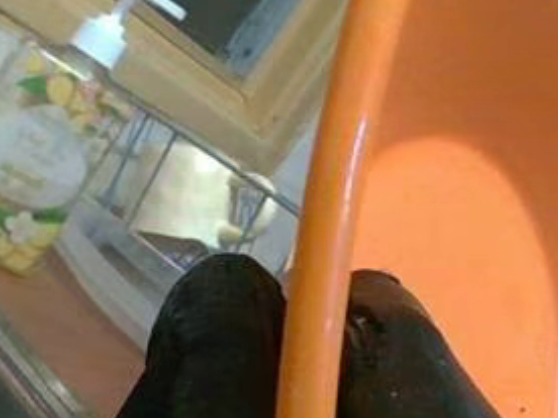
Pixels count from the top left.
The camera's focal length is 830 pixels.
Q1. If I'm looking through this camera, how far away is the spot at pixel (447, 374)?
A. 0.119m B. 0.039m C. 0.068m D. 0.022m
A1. C

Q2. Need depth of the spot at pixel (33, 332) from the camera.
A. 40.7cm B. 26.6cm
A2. A

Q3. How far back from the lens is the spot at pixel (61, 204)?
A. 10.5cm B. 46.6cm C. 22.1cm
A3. B

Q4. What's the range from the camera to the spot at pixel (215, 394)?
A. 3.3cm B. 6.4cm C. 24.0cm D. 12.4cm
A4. B

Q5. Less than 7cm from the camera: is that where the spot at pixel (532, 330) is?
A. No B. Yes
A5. A

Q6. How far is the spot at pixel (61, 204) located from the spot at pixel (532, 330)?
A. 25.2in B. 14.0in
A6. B

